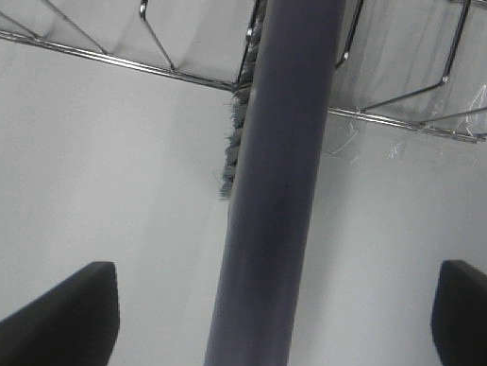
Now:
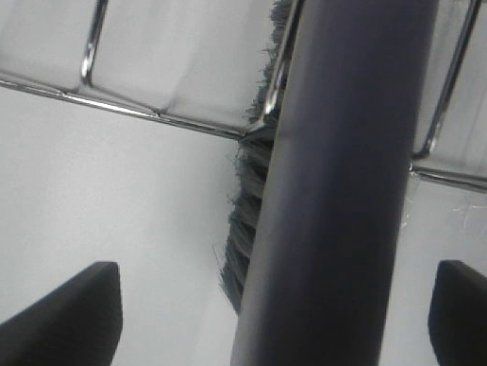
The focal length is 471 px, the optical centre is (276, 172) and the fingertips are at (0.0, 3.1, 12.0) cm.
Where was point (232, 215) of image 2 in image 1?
[228, 148]
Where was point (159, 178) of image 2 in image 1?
[172, 121]
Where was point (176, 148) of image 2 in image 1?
[186, 98]
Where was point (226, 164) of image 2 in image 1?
[223, 110]
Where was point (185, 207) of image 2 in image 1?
[192, 143]
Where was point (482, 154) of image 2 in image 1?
[415, 103]
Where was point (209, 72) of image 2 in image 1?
[210, 40]
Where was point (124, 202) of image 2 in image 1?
[146, 139]
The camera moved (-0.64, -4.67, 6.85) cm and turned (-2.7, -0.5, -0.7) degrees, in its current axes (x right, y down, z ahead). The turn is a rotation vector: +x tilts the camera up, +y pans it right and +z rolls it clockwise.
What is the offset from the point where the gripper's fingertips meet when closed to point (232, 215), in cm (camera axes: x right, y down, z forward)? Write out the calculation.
Match in image 1: (228, 148)
Lens distortion: small
With the camera's turn undone = (228, 148) rotated by (2.7, 0.5, 0.7) degrees = (232, 125)
Shift in y = 125 − 215 = -90 px
Pixels from centre = 125 − 172 = -47 px
Depth = (focal length × move down − pixels from centre × move ahead) / shift = (471 × (-4.67) − (-47) × 6.85) / (-90) = (-2199.57 − (-321.95)) / (-90) = -1877.62 / (-90) = 20.9 cm
Right of the camera = (x − centre x) × depth / focal length = (232 − 276) × 20.9 / 471 = -2.0 cm
Down from the camera = (y − centre y) × depth / focal length = (215 − 172) × 20.9 / 471 = 1.9 cm
Offset = (right, down, depth) − fingertips = (-2.0, 1.9, 20.9) − (0.0, 3.1, 12.0) = (-2.0, -1.2, 8.9) cm
Between the fingers? no
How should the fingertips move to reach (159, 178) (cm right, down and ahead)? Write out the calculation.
Match in image 1: (172, 121)
Lens distortion: small
With the camera's turn undone = (172, 121) rotated by (2.7, 0.5, 0.7) degrees = (176, 97)
Shift in y = 97 − 178 = -81 px
Pixels from centre = 97 − 172 = -75 px
Depth = (focal length × move down − pixels from centre × move ahead) / shift = (471 × (-4.67) − (-75) × 6.85) / (-81) = (-2199.57 − (-513.75)) / (-81) = -1685.82 / (-81) = 20.8 cm
Right of the camera = (x − centre x) × depth / focal length = (159 − 276) × 20.8 / 471 = -5.2 cm
Down from the camera = (y − centre y) × depth / focal length = (178 − 172) × 20.8 / 471 = 0.3 cm
Offset = (right, down, depth) − fingertips = (-5.2, 0.3, 20.8) − (0.0, 3.1, 12.0) = (-5.2, -2.8, 8.8) cm
Between the fingers? no
